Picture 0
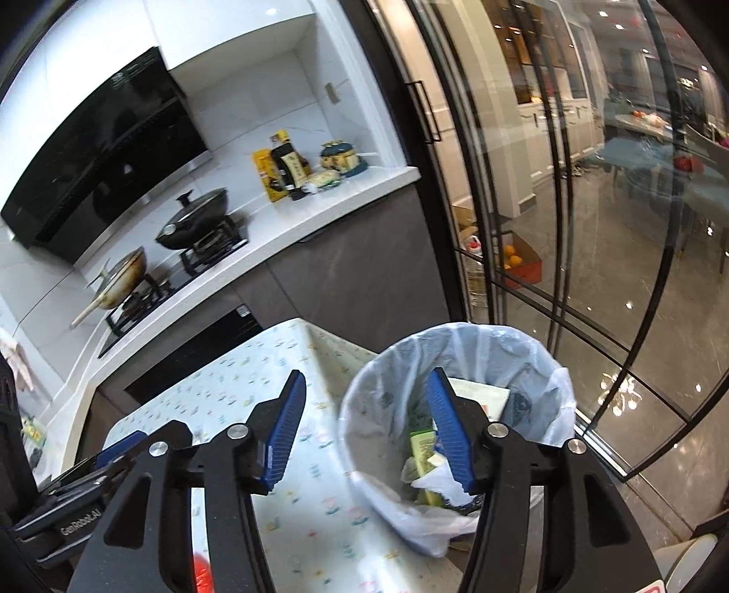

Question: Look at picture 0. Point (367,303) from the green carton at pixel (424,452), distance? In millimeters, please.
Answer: Roughly 618 mm.

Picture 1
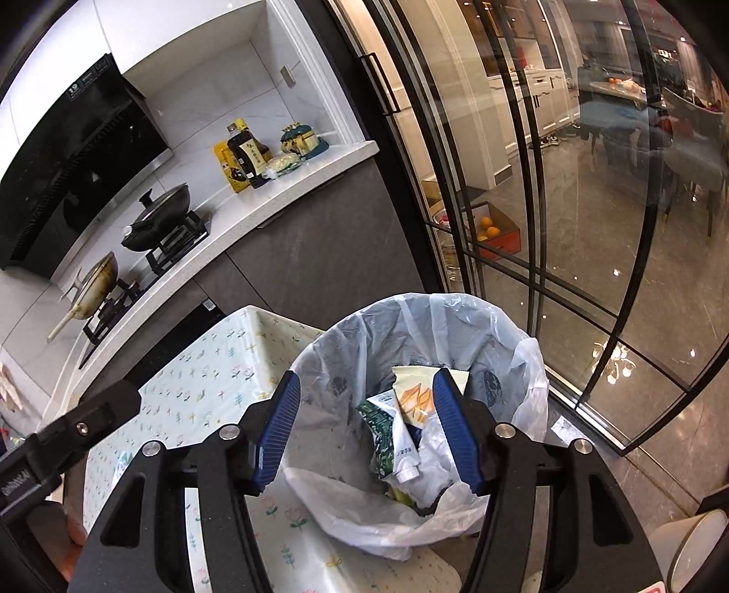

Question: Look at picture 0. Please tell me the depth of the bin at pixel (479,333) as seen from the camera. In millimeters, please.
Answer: Around 329 mm.

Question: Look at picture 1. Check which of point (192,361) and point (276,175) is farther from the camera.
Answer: Looks like point (276,175).

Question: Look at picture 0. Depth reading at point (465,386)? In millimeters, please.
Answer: Looks like 386 mm.

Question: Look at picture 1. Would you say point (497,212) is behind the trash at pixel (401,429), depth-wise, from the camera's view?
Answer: yes

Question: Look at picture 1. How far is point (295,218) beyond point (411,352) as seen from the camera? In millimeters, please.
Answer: 368 mm, approximately.

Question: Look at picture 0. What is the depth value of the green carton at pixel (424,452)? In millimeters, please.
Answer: It's roughly 386 mm from the lens.

